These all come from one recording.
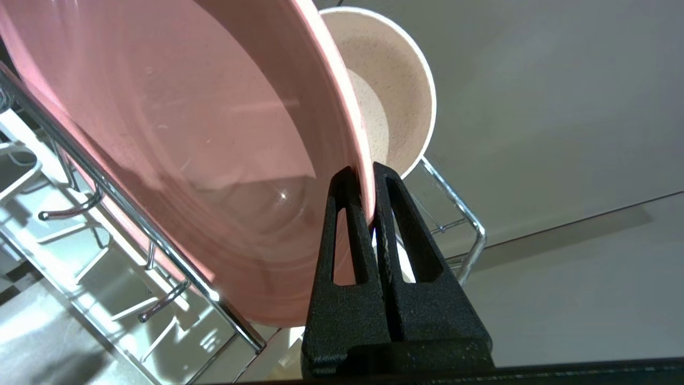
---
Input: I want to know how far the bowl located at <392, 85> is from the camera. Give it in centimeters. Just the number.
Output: 24.1
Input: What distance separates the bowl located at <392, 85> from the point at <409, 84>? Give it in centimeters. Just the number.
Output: 1.8
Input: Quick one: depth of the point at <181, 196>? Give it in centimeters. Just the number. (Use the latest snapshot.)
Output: 19.8
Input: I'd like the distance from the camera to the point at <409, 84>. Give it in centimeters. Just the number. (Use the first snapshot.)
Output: 22.6
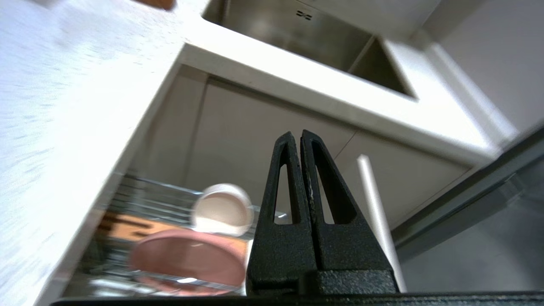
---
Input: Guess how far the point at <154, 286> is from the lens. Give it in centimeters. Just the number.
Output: 46.7
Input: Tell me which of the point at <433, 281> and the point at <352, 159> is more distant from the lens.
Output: point at <433, 281>
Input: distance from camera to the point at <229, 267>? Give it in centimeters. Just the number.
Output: 47.2
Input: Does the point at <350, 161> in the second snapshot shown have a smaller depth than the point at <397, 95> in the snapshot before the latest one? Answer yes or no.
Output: No
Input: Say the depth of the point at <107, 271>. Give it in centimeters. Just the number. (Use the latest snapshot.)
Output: 45.4
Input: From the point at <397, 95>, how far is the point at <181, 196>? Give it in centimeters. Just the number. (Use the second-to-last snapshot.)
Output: 15.4
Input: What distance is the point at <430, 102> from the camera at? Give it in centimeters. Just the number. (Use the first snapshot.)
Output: 21.3
